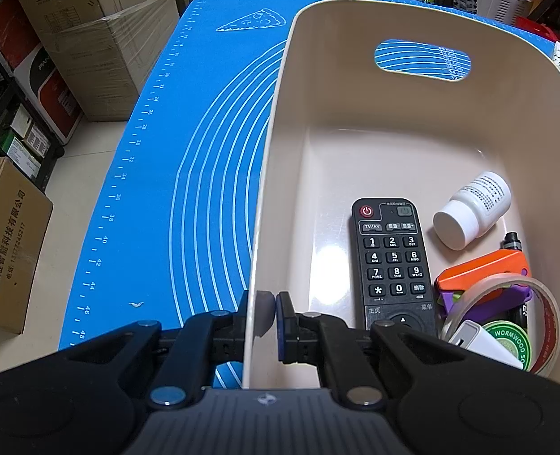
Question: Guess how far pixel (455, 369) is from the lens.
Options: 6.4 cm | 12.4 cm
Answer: 6.4 cm

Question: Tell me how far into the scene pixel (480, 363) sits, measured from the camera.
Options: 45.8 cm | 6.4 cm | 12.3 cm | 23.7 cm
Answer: 6.4 cm

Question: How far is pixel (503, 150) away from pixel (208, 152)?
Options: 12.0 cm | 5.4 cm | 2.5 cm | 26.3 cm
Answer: 26.3 cm

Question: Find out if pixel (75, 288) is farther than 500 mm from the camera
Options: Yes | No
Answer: No

